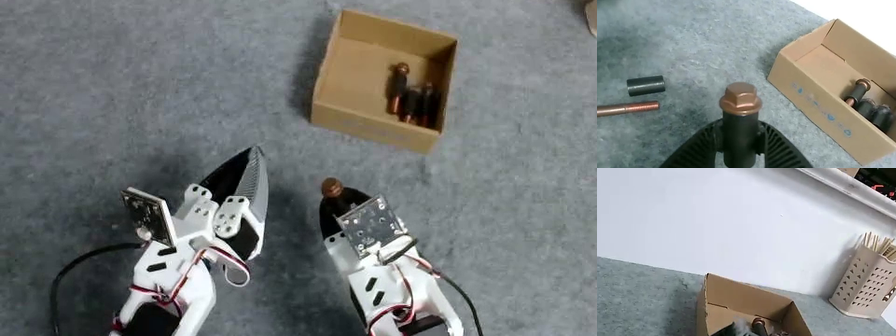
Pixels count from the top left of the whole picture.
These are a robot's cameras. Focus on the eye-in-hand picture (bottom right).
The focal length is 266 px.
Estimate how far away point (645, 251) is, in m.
0.455
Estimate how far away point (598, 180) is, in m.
0.377
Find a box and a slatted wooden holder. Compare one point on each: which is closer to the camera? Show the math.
Box: at (713, 317), depth ≈ 40.4 cm
Slatted wooden holder: at (870, 281), depth ≈ 60.3 cm
Compare the depths: 40.4 < 60.3
Answer: box
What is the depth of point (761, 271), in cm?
57.2
